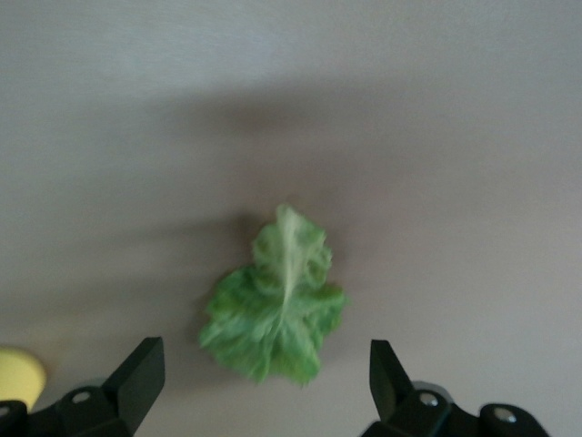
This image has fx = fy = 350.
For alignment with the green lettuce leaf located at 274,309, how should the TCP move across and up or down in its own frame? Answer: 0.3 cm to the left, 2.6 cm down
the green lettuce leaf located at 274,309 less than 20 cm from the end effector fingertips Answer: Yes
